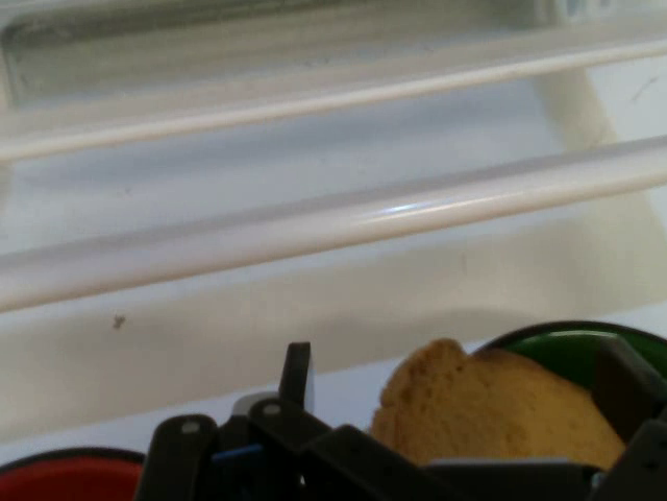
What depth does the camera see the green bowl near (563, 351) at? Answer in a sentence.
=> It's roughly 26.3 centimeters from the lens.
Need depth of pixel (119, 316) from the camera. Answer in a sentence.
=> It's about 32.5 centimeters away.
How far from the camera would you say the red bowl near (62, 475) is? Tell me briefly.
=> Looks like 25.1 centimeters.
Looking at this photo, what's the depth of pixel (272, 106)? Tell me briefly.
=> 19.2 centimeters from the camera.
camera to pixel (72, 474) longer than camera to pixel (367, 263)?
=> no
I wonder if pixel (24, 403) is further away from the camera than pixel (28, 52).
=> no
